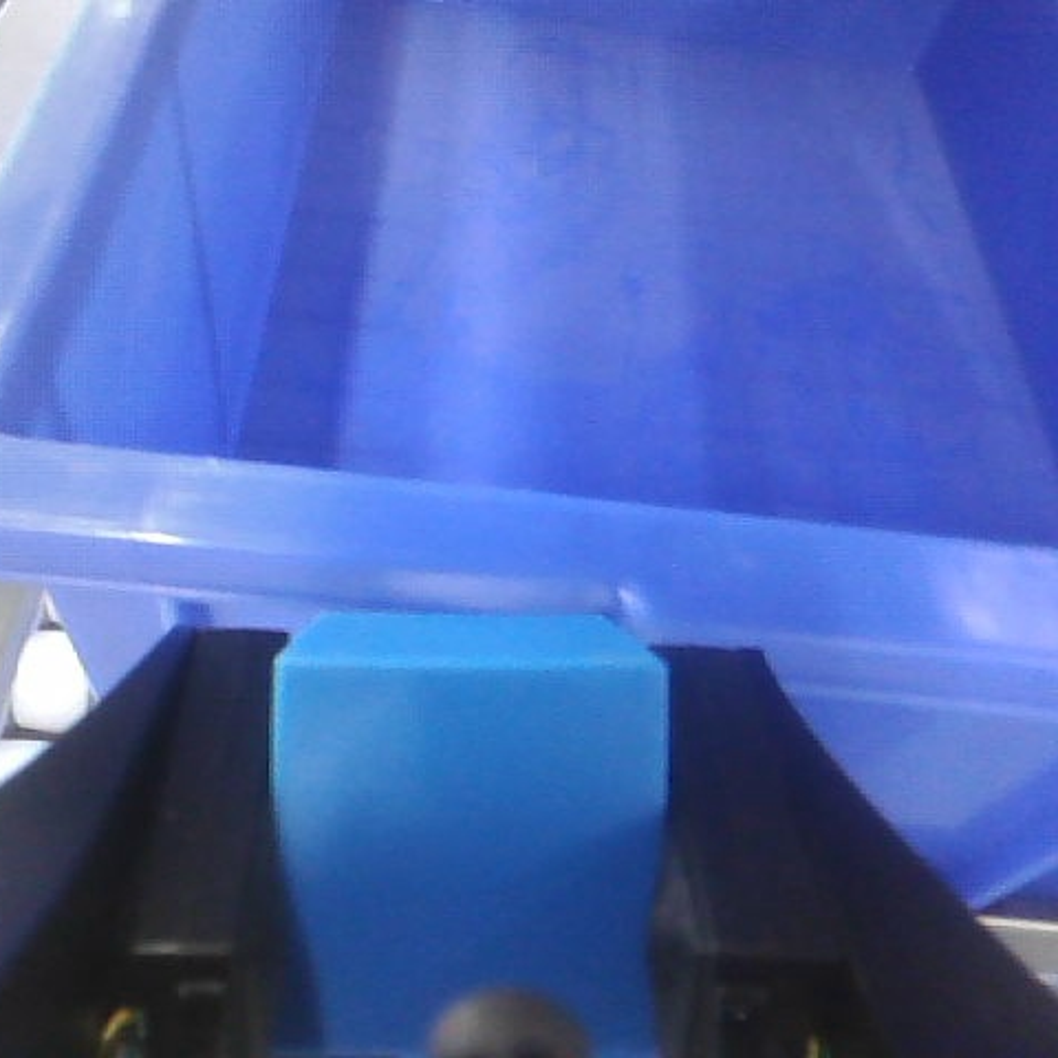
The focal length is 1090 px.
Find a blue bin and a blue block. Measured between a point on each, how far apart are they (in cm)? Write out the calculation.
Blue bin: at (697, 320), depth ≈ 45.1 cm
Blue block: at (472, 761), depth ≈ 9.3 cm
Gap across the image ≈ 13.8 cm
Depth gap = 45.1 − 9.3 = 35.8 cm
Straight-line distance = √(gap across the image² + depth gap²) = √(13.8² + 35.8²) = 38.4 cm
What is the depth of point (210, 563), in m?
0.173
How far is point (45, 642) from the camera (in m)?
0.363
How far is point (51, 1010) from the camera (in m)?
0.070
